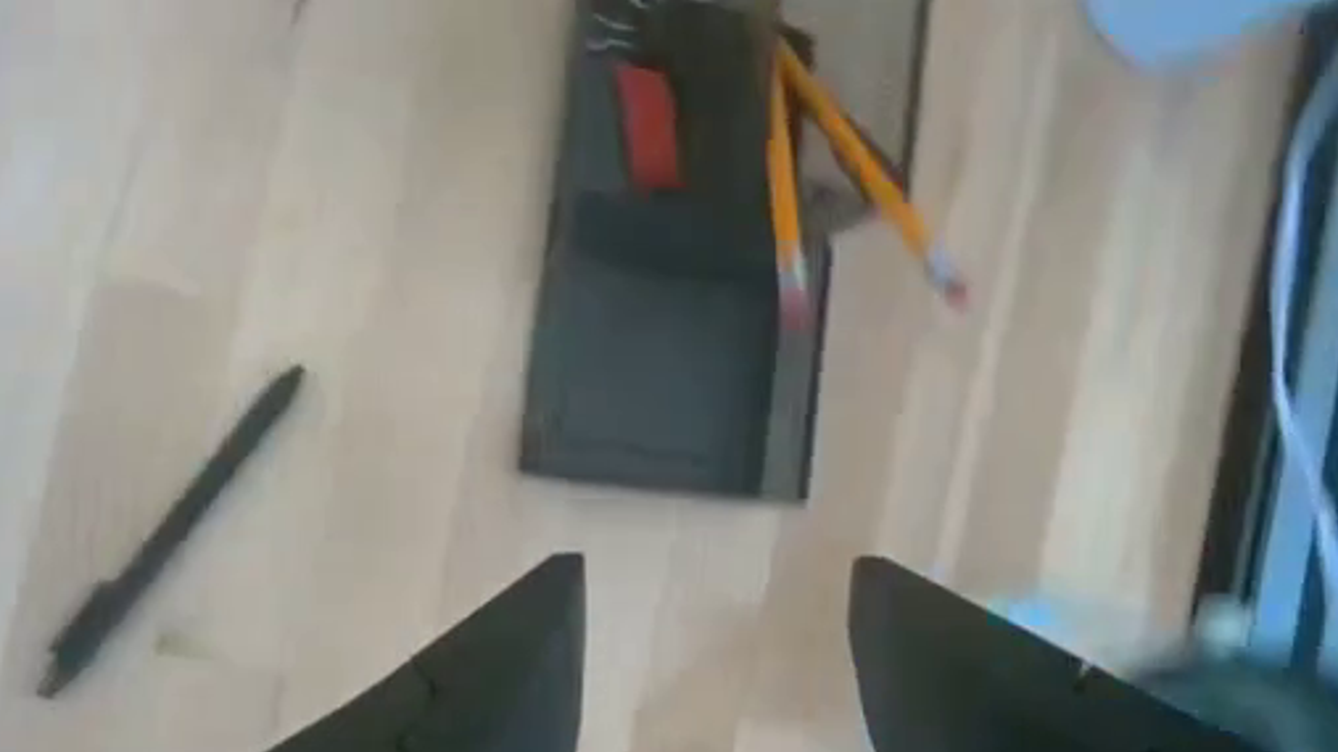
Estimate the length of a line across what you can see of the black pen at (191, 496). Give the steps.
Actual size ≈ 14.4 cm
Endpoints: (40, 691), (291, 368)
Size in the image = √((291 - 40)² + (691 - 368)²) = 409 px
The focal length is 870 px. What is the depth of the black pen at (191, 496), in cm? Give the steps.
Distance from the camera = focal length × actual size / size in the image = 870 × 14.4 / 409 = 30.6 cm
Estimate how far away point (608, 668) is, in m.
0.36
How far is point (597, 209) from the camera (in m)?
0.35
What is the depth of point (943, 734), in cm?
8.1
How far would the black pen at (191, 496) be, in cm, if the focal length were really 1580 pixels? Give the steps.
Distance from the camera = focal length × actual size / size in the image = 1580 × 14.4 / 409 = 55.6 cm
